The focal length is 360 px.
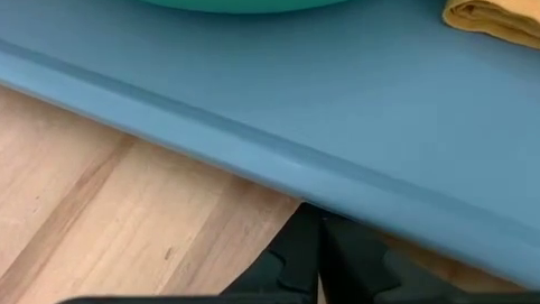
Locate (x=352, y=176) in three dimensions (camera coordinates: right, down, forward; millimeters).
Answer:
(24, 7, 106)

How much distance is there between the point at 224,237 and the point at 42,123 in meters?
0.08

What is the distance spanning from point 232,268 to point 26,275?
2.54 inches

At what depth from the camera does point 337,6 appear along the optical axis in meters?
0.14

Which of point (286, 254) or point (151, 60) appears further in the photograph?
point (151, 60)

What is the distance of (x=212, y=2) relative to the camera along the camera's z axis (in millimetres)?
111

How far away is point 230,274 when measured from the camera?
107mm

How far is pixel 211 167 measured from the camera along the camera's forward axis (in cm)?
12.1

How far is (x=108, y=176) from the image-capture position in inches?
4.86

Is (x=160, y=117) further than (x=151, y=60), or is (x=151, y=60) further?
(x=151, y=60)

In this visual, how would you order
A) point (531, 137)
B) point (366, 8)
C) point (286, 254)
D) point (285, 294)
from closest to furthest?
point (285, 294) < point (286, 254) < point (531, 137) < point (366, 8)

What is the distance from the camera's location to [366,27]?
133mm

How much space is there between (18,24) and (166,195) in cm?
10.3

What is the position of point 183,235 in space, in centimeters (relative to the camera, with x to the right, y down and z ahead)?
(-2.7, 2.6, 11.3)

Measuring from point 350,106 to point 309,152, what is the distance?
2.3 centimetres

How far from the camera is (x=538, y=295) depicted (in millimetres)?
35

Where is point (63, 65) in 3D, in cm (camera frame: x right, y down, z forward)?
(-7.6, -3.2, 13.5)

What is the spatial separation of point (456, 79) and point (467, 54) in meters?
0.01

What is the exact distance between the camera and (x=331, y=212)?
99 millimetres

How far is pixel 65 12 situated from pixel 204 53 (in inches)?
2.56

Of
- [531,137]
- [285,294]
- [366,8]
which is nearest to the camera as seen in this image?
[285,294]

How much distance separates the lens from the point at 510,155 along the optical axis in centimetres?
11.3

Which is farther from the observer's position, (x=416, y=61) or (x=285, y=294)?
(x=416, y=61)
